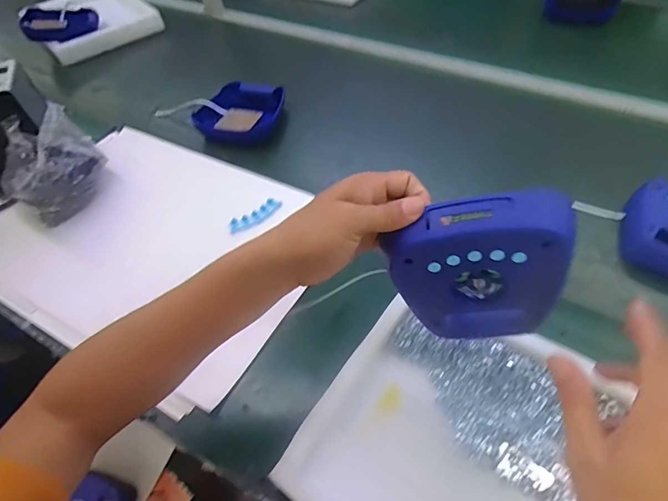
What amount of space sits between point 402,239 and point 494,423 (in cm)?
25.3

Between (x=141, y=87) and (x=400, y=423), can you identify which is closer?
(x=400, y=423)

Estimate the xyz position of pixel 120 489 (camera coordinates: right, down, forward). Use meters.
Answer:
(-0.403, 0.456, 0.843)

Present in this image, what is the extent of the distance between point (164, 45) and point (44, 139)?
64.1 centimetres

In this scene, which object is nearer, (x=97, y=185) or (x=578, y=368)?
(x=578, y=368)

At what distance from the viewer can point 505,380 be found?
19.20 inches

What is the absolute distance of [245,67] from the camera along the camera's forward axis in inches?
60.18

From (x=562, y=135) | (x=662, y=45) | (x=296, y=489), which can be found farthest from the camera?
(x=662, y=45)

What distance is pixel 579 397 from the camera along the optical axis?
293 millimetres

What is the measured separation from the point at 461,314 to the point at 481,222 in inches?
4.75

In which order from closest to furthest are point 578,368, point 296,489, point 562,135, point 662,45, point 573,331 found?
point 578,368
point 296,489
point 573,331
point 562,135
point 662,45

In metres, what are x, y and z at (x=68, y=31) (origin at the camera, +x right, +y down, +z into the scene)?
(-0.738, -0.611, 1.264)

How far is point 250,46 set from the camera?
4.843ft

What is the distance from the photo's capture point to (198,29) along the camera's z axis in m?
1.32

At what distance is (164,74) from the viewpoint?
1.31 meters

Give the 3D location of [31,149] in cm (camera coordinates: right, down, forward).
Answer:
(-50.2, -16.8, 75.4)

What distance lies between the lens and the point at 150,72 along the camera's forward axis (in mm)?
1250

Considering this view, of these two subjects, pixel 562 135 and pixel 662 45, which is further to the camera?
pixel 662 45

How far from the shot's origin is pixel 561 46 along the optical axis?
1.19 metres

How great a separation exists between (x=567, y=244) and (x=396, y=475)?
292mm

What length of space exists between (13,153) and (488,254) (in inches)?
31.54

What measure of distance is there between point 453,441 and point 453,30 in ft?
3.79

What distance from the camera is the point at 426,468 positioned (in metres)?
0.45
